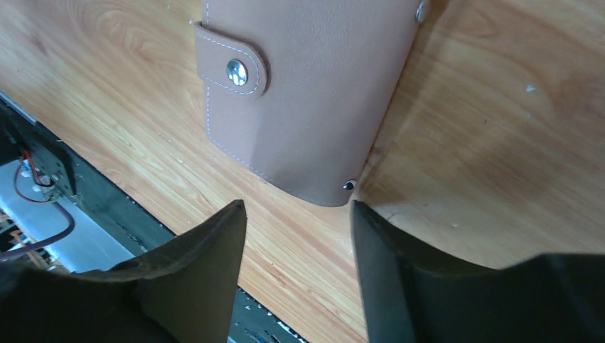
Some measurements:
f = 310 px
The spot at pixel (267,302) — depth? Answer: 268 mm
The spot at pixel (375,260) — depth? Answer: 99 mm
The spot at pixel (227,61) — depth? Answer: 115 mm
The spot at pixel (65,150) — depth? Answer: 323 mm
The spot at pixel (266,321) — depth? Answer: 290 mm
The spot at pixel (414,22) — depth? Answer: 90 mm
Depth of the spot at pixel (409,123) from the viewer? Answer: 117 mm
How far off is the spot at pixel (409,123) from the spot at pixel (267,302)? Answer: 214 mm
